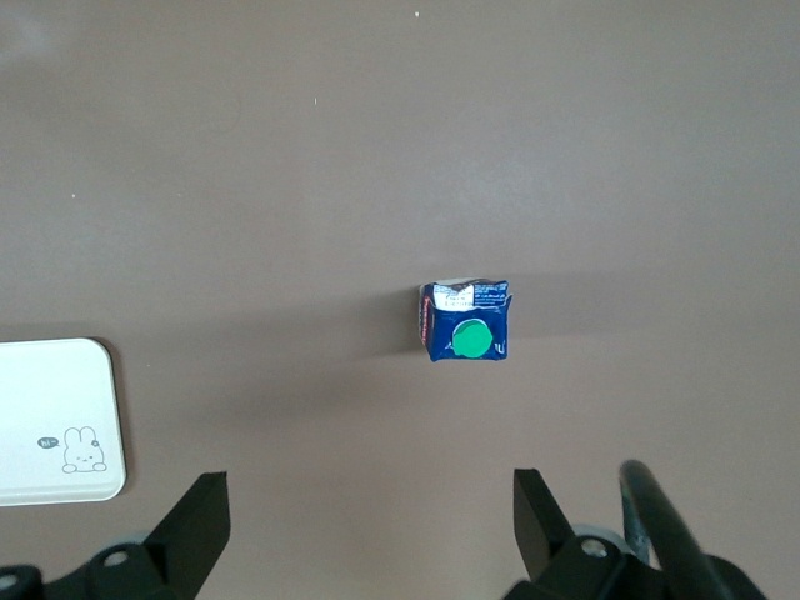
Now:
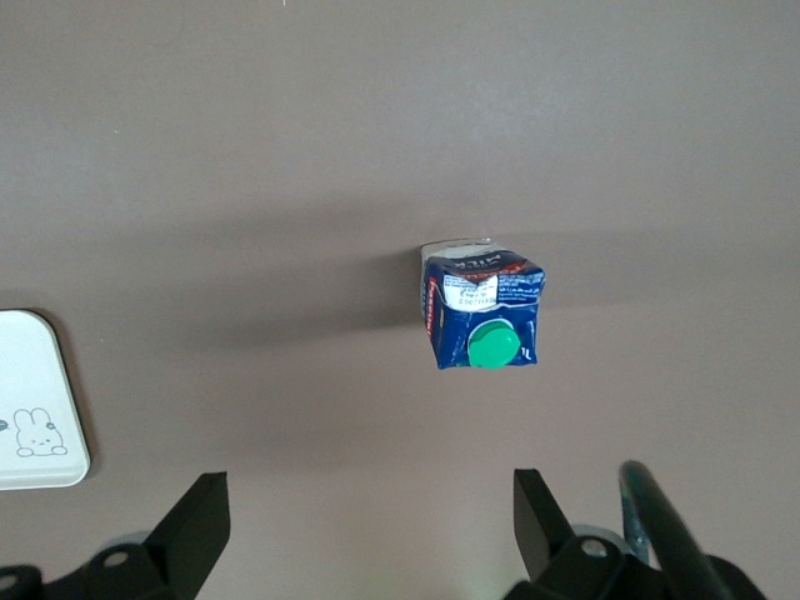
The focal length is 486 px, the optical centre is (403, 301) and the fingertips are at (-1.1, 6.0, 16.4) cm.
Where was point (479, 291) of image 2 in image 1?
[459, 296]
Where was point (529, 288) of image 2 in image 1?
[497, 294]
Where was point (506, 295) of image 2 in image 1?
[480, 300]
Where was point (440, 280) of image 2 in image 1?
[431, 291]
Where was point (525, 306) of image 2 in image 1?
[494, 308]
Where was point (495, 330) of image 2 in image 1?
[473, 326]
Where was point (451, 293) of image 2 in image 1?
[439, 297]
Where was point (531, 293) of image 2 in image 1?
[499, 298]
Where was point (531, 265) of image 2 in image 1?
[500, 281]
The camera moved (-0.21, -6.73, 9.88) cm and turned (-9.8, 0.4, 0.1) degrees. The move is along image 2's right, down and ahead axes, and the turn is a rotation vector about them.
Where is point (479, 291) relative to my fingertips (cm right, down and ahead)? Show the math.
Same point in image 1: (459, 296)
Lens distortion: small
Without the rotation = (459, 296) rotated by (9.8, -0.4, -0.1) degrees = (456, 212)
Disparity in y = 212 - 291 = -79 px
Pixels from centre = 212 - 301 = -89 px
Depth = (focal length * move down - pixels from centre * move ahead) / disparity = (486 * (-6.73) - (-89) * 9.88) / (-79) = (-3270.78 - (-879.32)) / (-79) = -2391.46 / (-79) = 30.3 cm
Right of the camera = (x - centre x) * depth / focal length = (479 - 403) * 30.3 / 486 = 4.7 cm
Down from the camera = (y - centre y) * depth / focal length = (291 - 301) * 30.3 / 486 = -0.6 cm
From the fingertips = (right, down, depth) - fingertips = (4.7, -0.6, 30.3) - (-1.1, 6.0, 16.4) = (5.8, -6.6, 13.9) cm
Would the fingertips close on that exact spot? no
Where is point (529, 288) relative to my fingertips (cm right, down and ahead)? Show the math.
Same point in image 1: (497, 294)
Lens distortion: small
Without the rotation = (497, 294) rotated by (9.8, -0.4, -0.1) degrees = (495, 210)
Disparity in y = 210 - 288 = -78 px
Pixels from centre = 210 - 301 = -91 px
Depth = (focal length * move down - pixels from centre * move ahead) / disparity = (486 * (-6.73) - (-91) * 9.88) / (-78) = (-3270.78 - (-899.08)) / (-78) = -2371.7 / (-78) = 30.4 cm
Right of the camera = (x - centre x) * depth / focal length = (529 - 403) * 30.4 / 486 = 7.9 cm
Down from the camera = (y - centre y) * depth / focal length = (288 - 301) * 30.4 / 486 = -0.8 cm
From the fingertips = (right, down, depth) - fingertips = (7.9, -0.8, 30.4) - (-1.1, 6.0, 16.4) = (9.0, -6.8, 14.0) cm
Would the fingertips close on that exact spot? no
